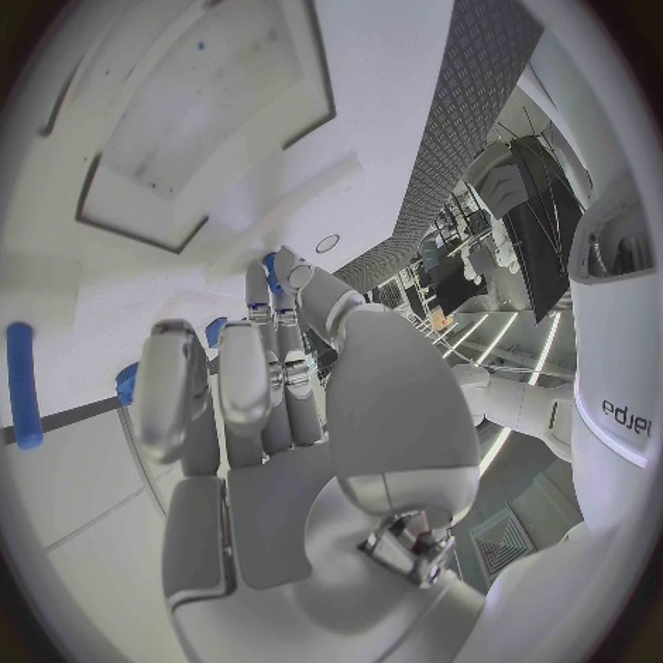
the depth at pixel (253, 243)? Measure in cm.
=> 10.3 cm from the camera.
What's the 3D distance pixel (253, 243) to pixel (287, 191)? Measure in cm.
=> They're about 3.5 cm apart.
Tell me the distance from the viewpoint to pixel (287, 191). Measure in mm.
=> Around 82 mm.
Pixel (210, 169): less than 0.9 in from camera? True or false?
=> false
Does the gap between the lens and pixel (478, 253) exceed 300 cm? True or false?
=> false
